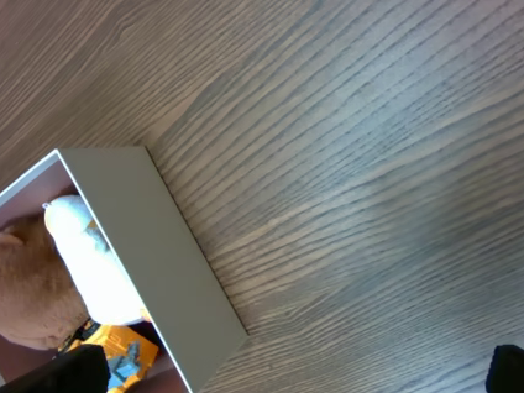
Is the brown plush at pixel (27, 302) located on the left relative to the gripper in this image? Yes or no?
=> Yes
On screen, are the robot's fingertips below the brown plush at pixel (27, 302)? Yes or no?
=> Yes.
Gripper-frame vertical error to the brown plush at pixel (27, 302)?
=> Down 121mm.
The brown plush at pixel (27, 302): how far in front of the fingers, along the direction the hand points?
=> Approximately 190mm.
